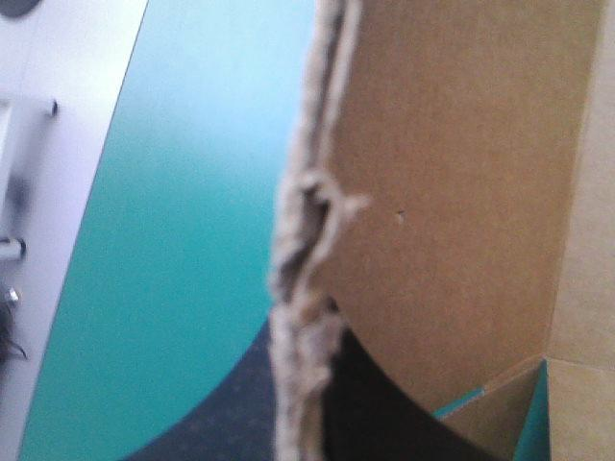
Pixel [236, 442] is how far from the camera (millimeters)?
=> ~61 millimeters
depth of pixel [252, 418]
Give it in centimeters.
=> ~6.8 centimeters
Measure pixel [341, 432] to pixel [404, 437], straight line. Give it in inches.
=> ~0.3 inches
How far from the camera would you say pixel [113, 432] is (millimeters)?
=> ~427 millimeters
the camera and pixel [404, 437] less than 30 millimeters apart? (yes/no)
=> no
